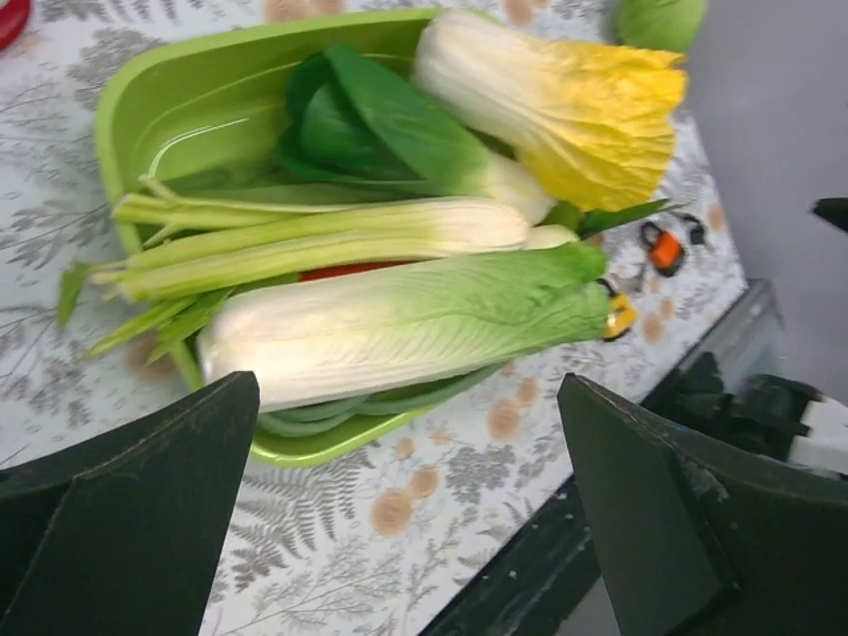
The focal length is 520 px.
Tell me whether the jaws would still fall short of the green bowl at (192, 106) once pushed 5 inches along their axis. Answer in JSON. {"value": true}
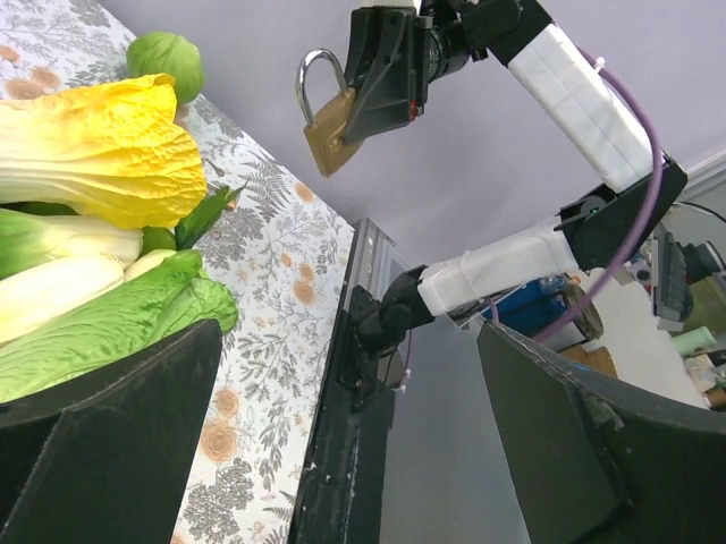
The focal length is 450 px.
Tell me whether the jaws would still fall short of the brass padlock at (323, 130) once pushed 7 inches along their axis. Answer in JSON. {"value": true}
